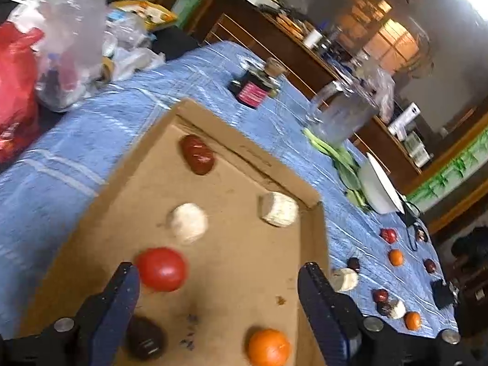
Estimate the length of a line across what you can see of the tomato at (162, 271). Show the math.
Physical size: about 2.9 cm
Edge pixels: (153, 248), (171, 291)
Apparent size = sqrt((171 - 153)^2 + (291 - 248)^2) = 47 px
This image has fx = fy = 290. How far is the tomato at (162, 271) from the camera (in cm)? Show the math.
Depth = focal length * physical size / apparent size = 290 * 2.9 / 47 = 17.9 cm
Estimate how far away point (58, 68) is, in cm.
52.8
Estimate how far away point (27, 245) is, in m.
0.14
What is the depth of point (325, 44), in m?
1.03
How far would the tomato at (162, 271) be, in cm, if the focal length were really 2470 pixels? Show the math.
Depth = focal length * physical size / apparent size = 2470 * 2.9 / 47 = 152.4 cm
